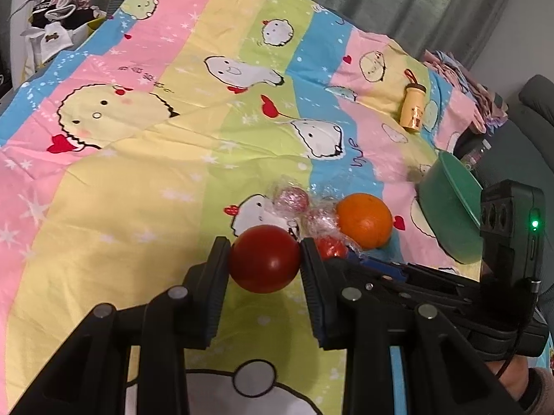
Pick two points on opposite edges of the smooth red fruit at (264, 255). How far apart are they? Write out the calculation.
Physical size ≈ 3.1 cm
Edges: (264, 224), (264, 294)
Apparent size = 294 - 224 = 70 px
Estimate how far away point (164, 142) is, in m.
0.240
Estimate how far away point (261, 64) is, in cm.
56.9
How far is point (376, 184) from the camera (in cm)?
34.7
